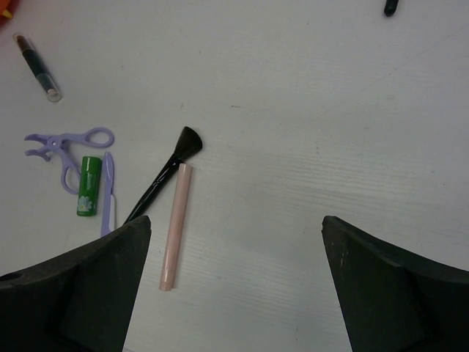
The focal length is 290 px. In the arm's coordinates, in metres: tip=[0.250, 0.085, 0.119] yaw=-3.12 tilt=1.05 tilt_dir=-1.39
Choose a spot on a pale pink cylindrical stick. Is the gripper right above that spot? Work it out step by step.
Pale pink cylindrical stick: pixel (176, 223)
Where the gripper would land: (272, 227)
Offset right in the picture ≈ -0.096 m
Offset up in the picture ≈ 0.005 m
Picture right, in the arm's axes = (cos(yaw), sin(yaw)) = (cos(-3.12), sin(-3.12)) = (-1.000, -0.022)
Picture up, in the arm's axes = (-sin(yaw), cos(yaw)) = (0.022, -1.000)
Move = offset right * picture right + offset up * picture up = -0.096 * (-1.000, -0.022) + 0.005 * (0.022, -1.000) = (0.096, -0.003) m
New position = tip + move = (0.250, 0.085) + (0.096, -0.003) = (0.346, 0.082) m
Distance to move = sqrt(0.096^2 + (-0.003)^2) = 0.096 m
Lined up (within 0.02 m)? 0.096 >= 0.02, so no
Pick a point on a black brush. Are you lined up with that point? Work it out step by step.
Black brush: pixel (189, 142)
Where the gripper would land: (272, 227)
Offset right in the picture ≈ -0.083 m
Offset up in the picture ≈ 0.088 m
Picture right, in the arm's axes = (cos(yaw), sin(yaw)) = (cos(-3.12), sin(-3.12)) = (-1.000, -0.022)
Picture up, in the arm's axes = (-sin(yaw), cos(yaw)) = (0.022, -1.000)
Move = offset right * picture right + offset up * picture up = -0.083 * (-1.000, -0.022) + 0.088 * (0.022, -1.000) = (0.085, -0.086) m
New position = tip + move = (0.250, 0.085) + (0.085, -0.086) = (0.335, -0.001) m
Distance to move = sqrt(0.085^2 + (-0.086)^2) = 0.121 m
Lined up (within 0.02 m)? 0.121 >= 0.02, so no
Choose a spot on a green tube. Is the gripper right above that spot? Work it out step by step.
Green tube: pixel (89, 191)
Where the gripper would land: (272, 227)
Offset right in the picture ≈ -0.202 m
Offset up in the picture ≈ 0.041 m
Picture right, in the arm's axes = (cos(yaw), sin(yaw)) = (cos(-3.12), sin(-3.12)) = (-1.000, -0.022)
Picture up, in the arm's axes = (-sin(yaw), cos(yaw)) = (0.022, -1.000)
Move = offset right * picture right + offset up * picture up = -0.202 * (-1.000, -0.022) + 0.041 * (0.022, -1.000) = (0.203, -0.037) m
New position = tip + move = (0.250, 0.085) + (0.203, -0.037) = (0.453, 0.048) m
Distance to move = sqrt(0.203^2 + (-0.037)^2) = 0.206 m
Lined up (within 0.02 m)? 0.206 >= 0.02, so no
